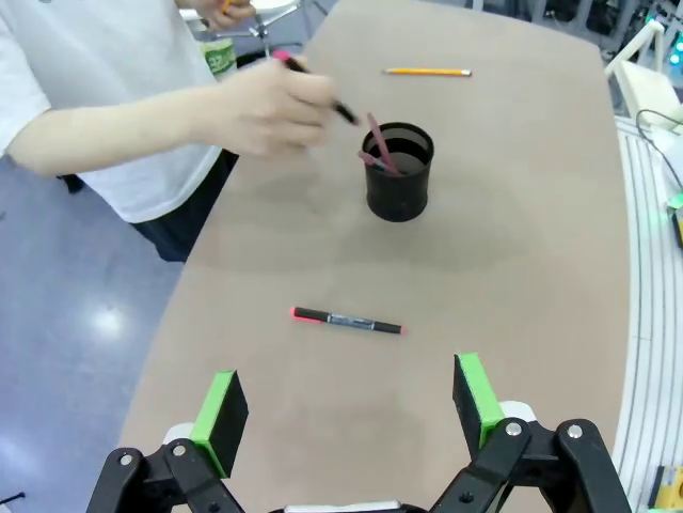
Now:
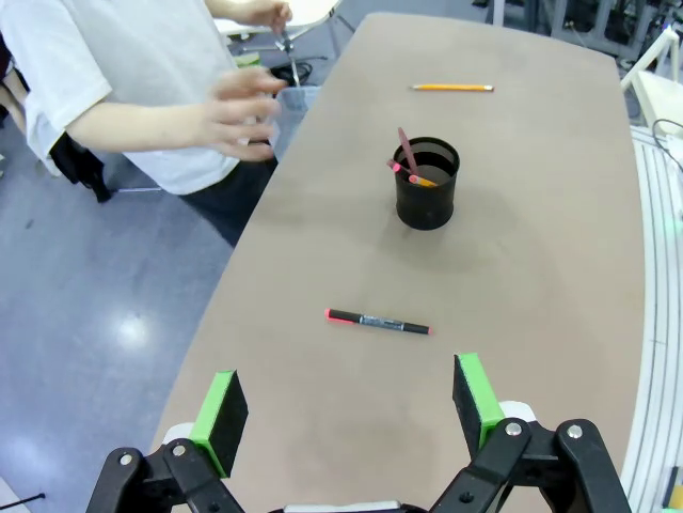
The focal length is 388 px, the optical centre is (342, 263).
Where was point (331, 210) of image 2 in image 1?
[298, 200]
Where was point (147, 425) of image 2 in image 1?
[120, 421]
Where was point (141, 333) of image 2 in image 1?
[114, 327]
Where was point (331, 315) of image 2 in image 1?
[297, 314]
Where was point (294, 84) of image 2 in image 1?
hidden
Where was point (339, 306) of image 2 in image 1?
[306, 304]
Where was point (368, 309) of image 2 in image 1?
[336, 307]
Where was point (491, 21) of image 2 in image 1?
[470, 6]
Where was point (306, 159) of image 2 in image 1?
hidden
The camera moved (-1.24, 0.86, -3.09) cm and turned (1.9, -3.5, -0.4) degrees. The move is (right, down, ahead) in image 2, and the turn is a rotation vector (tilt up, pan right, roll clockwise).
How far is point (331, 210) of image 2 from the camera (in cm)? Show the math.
In image 1: (298, 200)
Lens distortion: small
Corrected for the turn = (298, 200) rotated by (-1.9, 3.5, 0.4) degrees = (322, 213)
Shift in x = 322 − 331 = -9 px, too small to triangulate
Estimated depth ≈ 57.1 cm
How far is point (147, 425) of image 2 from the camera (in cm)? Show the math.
In image 1: (120, 421)
Lens distortion: too large to triangulate
Estimated depth ≈ 143.6 cm
